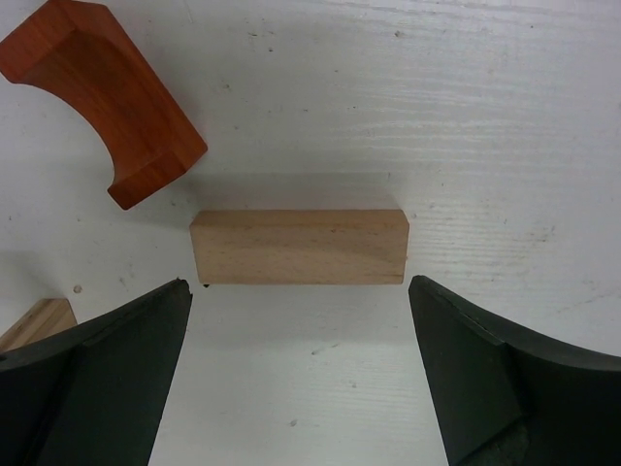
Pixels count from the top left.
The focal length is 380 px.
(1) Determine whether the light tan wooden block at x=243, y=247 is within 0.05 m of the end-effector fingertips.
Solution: yes
